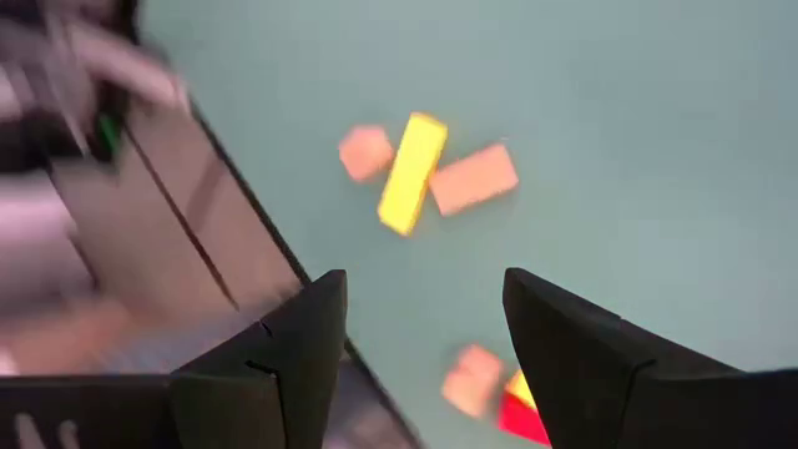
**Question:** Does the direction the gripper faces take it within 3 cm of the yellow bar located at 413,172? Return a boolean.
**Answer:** true

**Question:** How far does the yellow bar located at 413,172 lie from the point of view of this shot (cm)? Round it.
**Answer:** 31 cm

